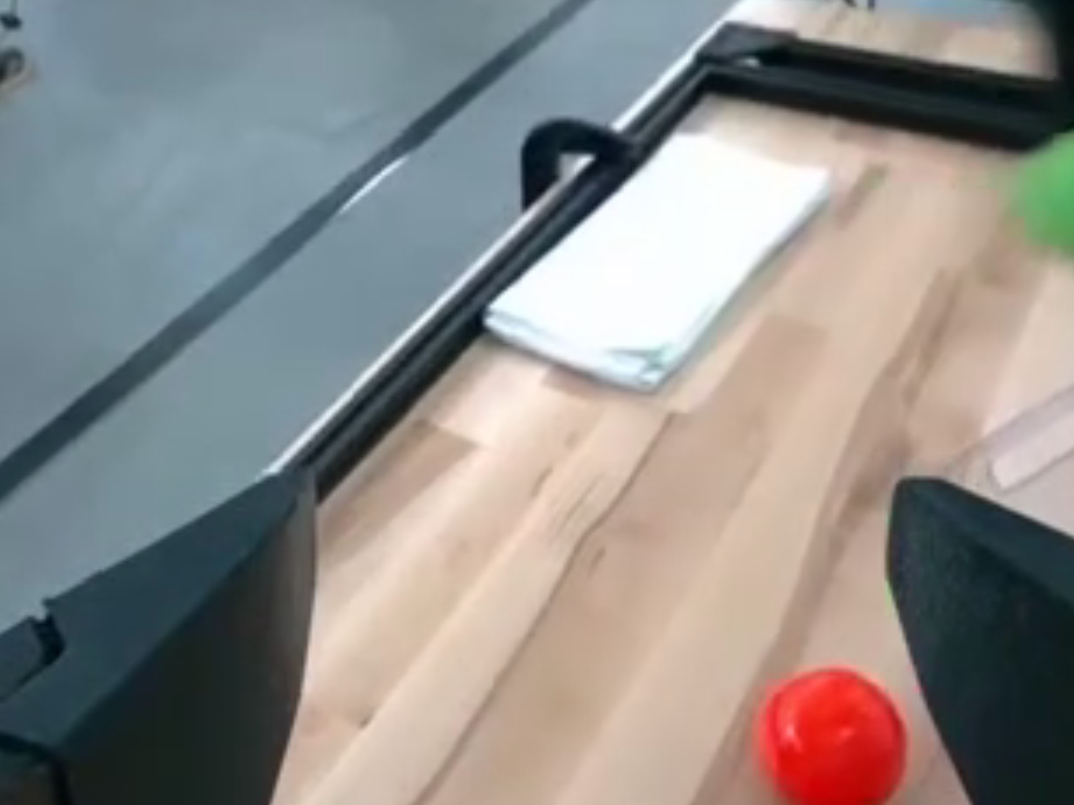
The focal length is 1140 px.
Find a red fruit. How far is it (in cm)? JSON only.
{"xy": [830, 729], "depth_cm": 38.9}
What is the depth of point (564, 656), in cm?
46.6
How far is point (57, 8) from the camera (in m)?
3.164
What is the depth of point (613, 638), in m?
0.469
